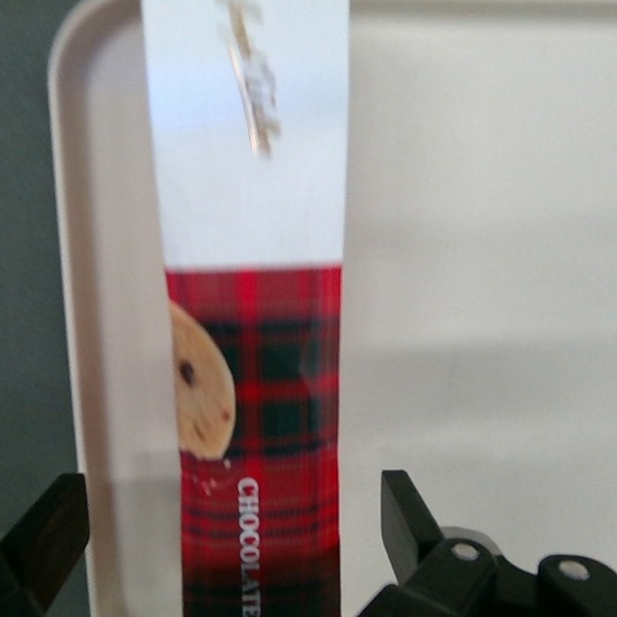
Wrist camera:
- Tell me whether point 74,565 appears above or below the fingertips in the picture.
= Below
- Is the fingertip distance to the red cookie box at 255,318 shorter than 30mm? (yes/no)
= No
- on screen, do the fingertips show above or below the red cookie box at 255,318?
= Below
